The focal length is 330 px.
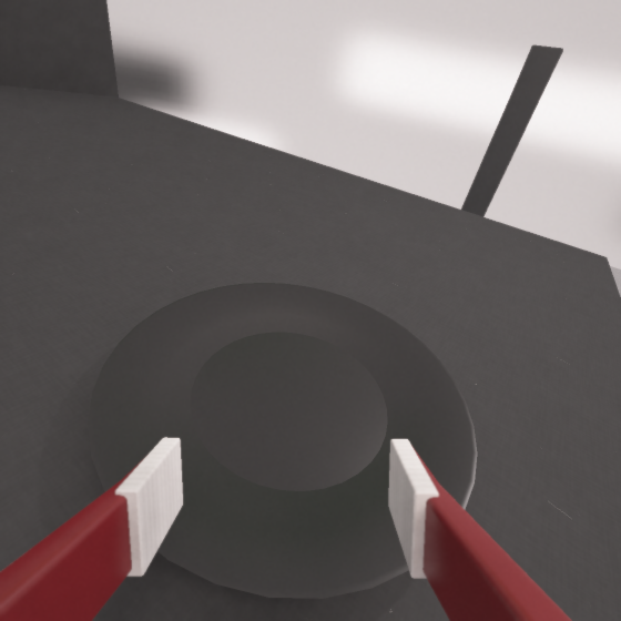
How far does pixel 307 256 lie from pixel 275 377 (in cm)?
23.9

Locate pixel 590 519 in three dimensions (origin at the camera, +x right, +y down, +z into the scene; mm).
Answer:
(178, 133, 210)

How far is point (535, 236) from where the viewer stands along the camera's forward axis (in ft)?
2.520

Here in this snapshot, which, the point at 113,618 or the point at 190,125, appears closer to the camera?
the point at 113,618

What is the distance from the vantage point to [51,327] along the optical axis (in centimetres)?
26.3

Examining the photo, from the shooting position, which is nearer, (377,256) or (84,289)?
(84,289)

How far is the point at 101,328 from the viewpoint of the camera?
27.2 cm

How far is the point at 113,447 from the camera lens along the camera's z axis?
0.172 m

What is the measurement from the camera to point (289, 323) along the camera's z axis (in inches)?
12.28

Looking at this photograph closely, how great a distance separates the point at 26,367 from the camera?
228 millimetres

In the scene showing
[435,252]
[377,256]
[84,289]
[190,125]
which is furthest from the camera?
[190,125]

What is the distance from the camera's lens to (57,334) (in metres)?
0.258

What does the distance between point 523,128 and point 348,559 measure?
7.632 ft

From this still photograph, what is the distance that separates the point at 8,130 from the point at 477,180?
7.168 feet

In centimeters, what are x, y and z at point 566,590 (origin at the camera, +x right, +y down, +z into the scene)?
(13.5, 14.7, 17.4)

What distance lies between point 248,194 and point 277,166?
299 millimetres

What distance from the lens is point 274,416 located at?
0.743 feet
